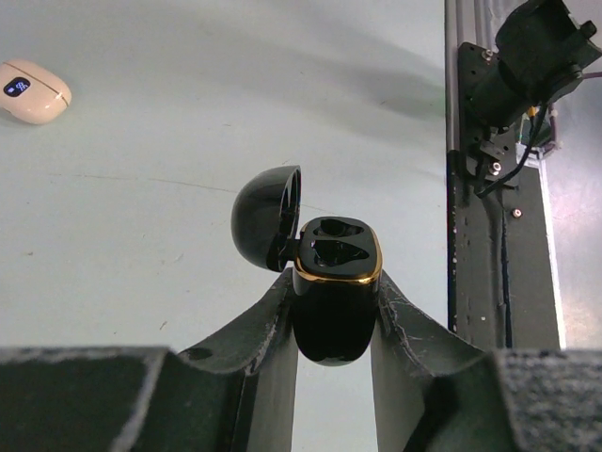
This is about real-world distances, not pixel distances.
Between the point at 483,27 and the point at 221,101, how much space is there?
0.383m

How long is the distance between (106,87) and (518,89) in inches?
15.70

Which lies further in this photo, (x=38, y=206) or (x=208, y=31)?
(x=208, y=31)

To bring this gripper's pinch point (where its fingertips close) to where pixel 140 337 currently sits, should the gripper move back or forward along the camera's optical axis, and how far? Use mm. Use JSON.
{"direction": "forward", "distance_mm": 159}

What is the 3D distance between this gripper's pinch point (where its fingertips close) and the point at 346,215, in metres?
0.238

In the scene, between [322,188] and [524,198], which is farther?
[524,198]

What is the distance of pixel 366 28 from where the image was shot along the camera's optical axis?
479 mm

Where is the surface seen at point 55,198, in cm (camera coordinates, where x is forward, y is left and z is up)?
(33.1, 18.8, 2.1)

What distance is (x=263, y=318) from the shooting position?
9.4 centimetres

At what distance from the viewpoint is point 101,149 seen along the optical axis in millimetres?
353

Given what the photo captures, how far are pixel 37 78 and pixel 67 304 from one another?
0.589 feet

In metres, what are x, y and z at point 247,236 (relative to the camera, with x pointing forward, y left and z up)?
(0.099, 0.012, -0.003)

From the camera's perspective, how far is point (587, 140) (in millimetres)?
499

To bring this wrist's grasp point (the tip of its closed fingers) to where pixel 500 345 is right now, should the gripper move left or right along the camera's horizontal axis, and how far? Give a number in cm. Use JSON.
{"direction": "right", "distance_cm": 17.5}

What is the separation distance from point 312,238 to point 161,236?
10.29 inches

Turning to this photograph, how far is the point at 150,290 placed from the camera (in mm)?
321

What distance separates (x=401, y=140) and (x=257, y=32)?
19.2 centimetres

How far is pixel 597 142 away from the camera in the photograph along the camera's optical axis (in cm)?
50.3

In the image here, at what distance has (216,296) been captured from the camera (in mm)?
330

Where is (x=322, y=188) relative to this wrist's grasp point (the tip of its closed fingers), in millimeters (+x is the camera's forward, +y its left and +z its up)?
(238, -7, 55)

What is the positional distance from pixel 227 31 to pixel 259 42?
0.034 m

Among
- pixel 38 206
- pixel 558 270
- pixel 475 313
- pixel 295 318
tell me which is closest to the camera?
pixel 295 318

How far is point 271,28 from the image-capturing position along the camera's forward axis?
1.458ft

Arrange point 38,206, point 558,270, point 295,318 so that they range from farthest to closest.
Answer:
point 558,270 → point 38,206 → point 295,318

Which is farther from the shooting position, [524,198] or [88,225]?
[524,198]

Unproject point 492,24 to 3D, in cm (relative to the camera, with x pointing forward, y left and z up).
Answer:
(53.7, -26.7, 28.2)

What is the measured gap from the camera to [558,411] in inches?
1.14
